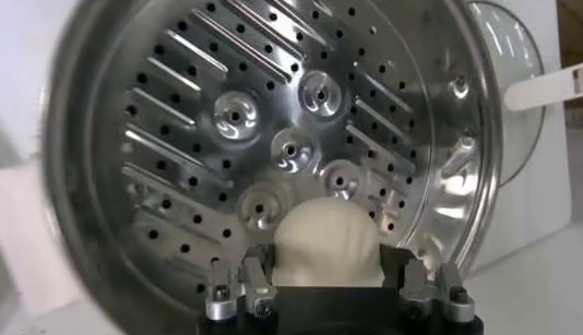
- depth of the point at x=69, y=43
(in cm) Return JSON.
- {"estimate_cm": 18}
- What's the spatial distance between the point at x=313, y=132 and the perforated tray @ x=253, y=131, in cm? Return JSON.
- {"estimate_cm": 5}
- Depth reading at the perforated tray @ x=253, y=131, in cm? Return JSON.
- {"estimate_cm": 27}
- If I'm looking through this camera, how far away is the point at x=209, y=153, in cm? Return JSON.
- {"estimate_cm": 26}
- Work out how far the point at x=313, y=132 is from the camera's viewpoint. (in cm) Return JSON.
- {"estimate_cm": 29}
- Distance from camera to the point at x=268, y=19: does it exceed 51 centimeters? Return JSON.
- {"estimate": false}
